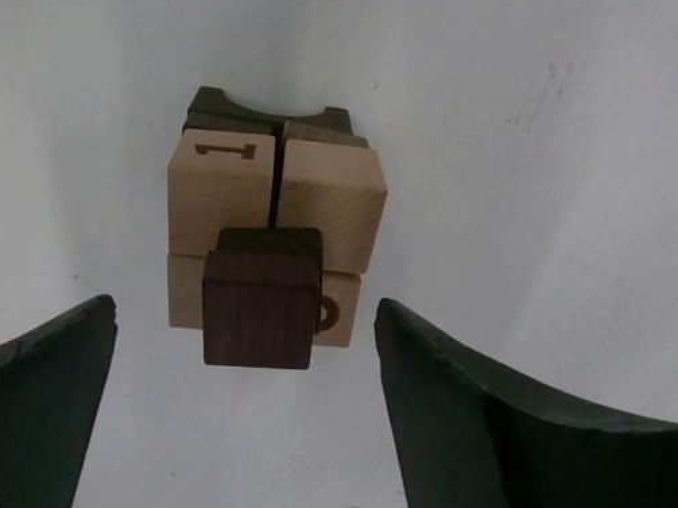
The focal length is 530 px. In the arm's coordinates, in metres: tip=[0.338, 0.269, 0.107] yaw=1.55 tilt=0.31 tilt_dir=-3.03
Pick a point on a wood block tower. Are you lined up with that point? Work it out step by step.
Wood block tower: at (272, 209)
Spot straight below the gripper: (243, 307)
Gap right in the image ~ 0.007 m
Gap up in the image ~ 0.018 m
Image right, in the arm's axes = (cos(yaw), sin(yaw)) = (cos(1.55), sin(1.55)) = (0.021, 1.000)
Image up, in the arm's axes = (-sin(yaw), cos(yaw)) = (-1.000, 0.021)
Move = gap right * image right + gap up * image up = 0.007 * (0.021, 1.000) + 0.018 * (-1.000, 0.021) = (-0.018, 0.007) m
New position = tip + move = (0.338, 0.269) + (-0.018, 0.007) = (0.320, 0.276) m
Length of the move = sqrt((-0.018)**2 + 0.007**2) = 0.019 m
Lined up (within 0.02 m)? 0.019 < 0.02, so yes
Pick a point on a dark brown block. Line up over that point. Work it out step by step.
Dark brown block: at (259, 299)
Spot straight below the gripper: (243, 307)
Gap right in the image ~ 0.005 m
Gap up in the image ~ 0.009 m
Image right, in the arm's axes = (cos(yaw), sin(yaw)) = (cos(1.55), sin(1.55)) = (0.021, 1.000)
Image up, in the arm's axes = (-sin(yaw), cos(yaw)) = (-1.000, 0.021)
Move = gap right * image right + gap up * image up = 0.005 * (0.021, 1.000) + 0.009 * (-1.000, 0.021) = (-0.009, 0.005) m
New position = tip + move = (0.338, 0.269) + (-0.009, 0.005) = (0.329, 0.274) m
Length of the move = sqrt((-0.009)**2 + 0.005**2) = 0.010 m
Lined up already (within 0.02 m)? 0.010 < 0.02, so yes
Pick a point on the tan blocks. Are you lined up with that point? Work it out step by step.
Tan blocks: at (332, 197)
Spot straight below the gripper: (243, 307)
Gap right in the image ~ 0.023 m
Gap up in the image ~ 0.024 m
Image right, in the arm's axes = (cos(yaw), sin(yaw)) = (cos(1.55), sin(1.55)) = (0.021, 1.000)
Image up, in the arm's axes = (-sin(yaw), cos(yaw)) = (-1.000, 0.021)
Move = gap right * image right + gap up * image up = 0.023 * (0.021, 1.000) + 0.024 * (-1.000, 0.021) = (-0.024, 0.024) m
New position = tip + move = (0.338, 0.269) + (-0.024, 0.024) = (0.314, 0.293) m
Length of the move = sqrt((-0.024)**2 + 0.024**2) = 0.034 m
Lined up (within 0.02 m)? 0.034 >= 0.02, so no
